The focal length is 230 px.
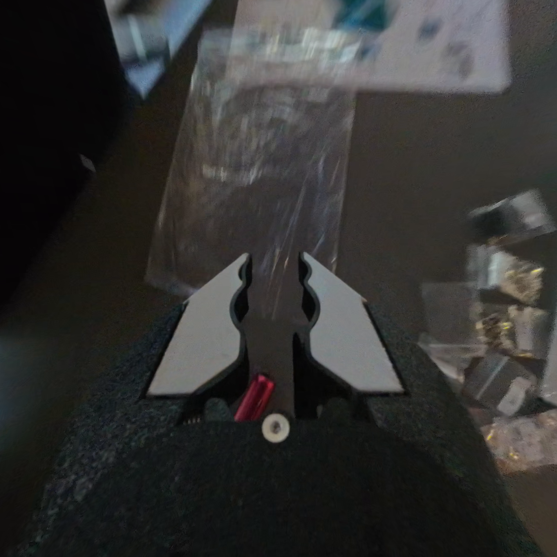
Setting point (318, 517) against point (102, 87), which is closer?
point (318, 517)

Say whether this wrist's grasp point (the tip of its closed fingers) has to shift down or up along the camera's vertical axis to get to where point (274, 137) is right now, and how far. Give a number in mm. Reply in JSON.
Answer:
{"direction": "up", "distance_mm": 127}

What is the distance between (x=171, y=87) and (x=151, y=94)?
2.3 centimetres

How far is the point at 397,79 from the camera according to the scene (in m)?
0.240

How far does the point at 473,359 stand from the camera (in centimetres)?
18.6

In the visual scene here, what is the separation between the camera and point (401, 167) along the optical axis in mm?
222

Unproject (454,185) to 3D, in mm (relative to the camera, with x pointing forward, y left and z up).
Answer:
(216, -163, 86)

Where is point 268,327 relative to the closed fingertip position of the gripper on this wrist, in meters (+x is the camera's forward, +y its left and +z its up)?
(0.051, 0.008, -0.058)

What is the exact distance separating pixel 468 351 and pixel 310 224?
0.166m

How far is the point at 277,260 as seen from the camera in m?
0.213

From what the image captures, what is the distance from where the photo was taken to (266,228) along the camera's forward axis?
22.0 centimetres

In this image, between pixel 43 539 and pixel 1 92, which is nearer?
pixel 43 539

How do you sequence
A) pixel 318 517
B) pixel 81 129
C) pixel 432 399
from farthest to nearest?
pixel 81 129 → pixel 432 399 → pixel 318 517

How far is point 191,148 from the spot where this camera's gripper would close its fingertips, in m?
0.172

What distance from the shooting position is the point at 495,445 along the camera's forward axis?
0.175 m

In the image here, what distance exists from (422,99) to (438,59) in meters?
0.052

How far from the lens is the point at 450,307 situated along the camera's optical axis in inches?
7.66

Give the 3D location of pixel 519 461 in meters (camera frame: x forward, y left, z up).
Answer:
(0.172, -0.178, -0.135)

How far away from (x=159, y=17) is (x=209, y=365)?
1.987 m

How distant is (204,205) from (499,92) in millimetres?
310

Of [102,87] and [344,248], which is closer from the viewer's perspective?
[344,248]

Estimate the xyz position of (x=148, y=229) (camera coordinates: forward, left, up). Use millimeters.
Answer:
(226, 126, 47)

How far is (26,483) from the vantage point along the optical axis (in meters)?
0.193

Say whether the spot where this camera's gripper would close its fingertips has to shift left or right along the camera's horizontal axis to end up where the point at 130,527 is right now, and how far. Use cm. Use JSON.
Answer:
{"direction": "left", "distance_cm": 2.4}

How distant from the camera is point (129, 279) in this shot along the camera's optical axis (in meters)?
0.218

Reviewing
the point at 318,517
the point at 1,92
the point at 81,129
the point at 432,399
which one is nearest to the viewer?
the point at 318,517

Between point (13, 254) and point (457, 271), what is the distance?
0.405 metres
